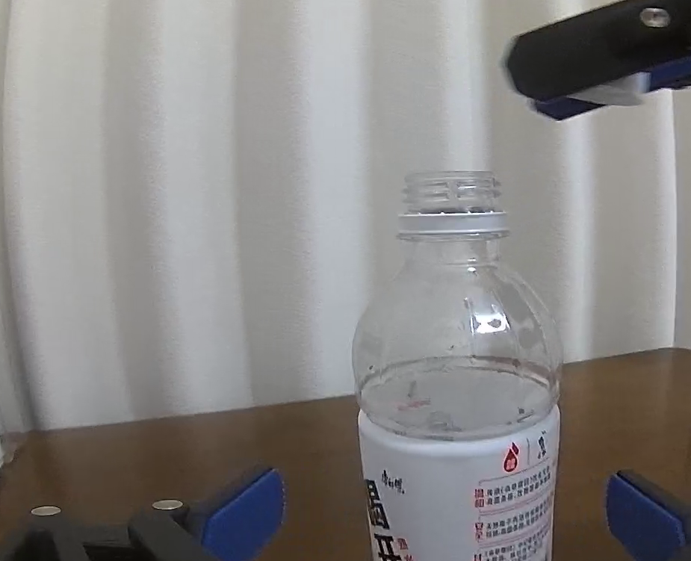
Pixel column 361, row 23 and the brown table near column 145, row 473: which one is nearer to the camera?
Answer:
The brown table near column 145, row 473.
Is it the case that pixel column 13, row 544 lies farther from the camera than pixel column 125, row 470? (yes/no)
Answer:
No.
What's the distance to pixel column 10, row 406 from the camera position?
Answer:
0.419 meters.
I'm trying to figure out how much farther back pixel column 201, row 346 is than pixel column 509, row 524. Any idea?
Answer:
0.390 meters.
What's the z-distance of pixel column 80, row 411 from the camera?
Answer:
0.493 meters.
